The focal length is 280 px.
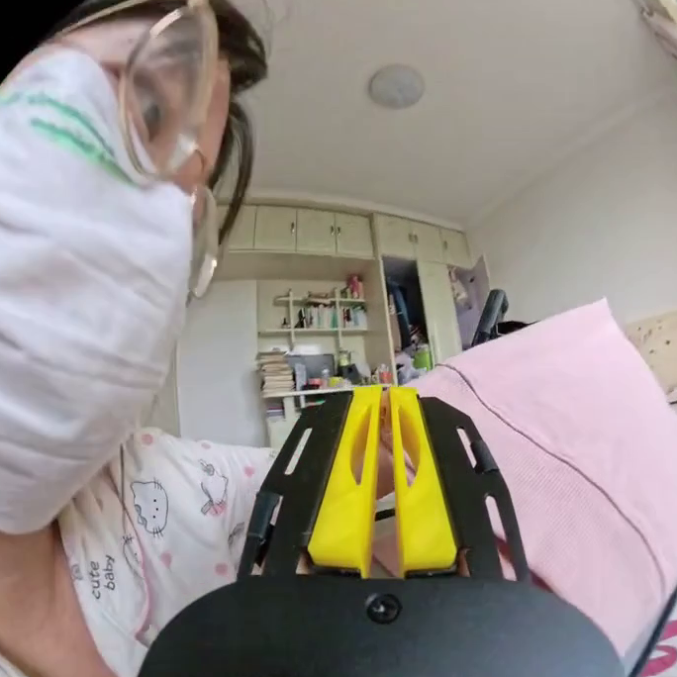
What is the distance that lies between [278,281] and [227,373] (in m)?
1.387

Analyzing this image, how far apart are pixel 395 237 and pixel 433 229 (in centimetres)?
71.4

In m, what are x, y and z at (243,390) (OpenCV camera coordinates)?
(-1.162, 0.587, 3.313)

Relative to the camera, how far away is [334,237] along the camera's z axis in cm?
352.1

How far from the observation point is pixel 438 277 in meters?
3.637

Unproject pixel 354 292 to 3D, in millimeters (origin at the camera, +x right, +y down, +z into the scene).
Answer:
(213, -641, 3901)

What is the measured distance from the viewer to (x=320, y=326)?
364.1 cm

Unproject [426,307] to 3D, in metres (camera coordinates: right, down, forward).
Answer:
(1.083, -0.419, 3.435)

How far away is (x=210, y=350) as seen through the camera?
3.369 metres

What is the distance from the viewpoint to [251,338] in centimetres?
353.6

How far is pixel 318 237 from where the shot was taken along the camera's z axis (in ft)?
11.364

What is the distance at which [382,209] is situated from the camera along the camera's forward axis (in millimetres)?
3699

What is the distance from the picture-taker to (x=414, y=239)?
3.734 metres

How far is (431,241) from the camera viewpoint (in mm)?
3811
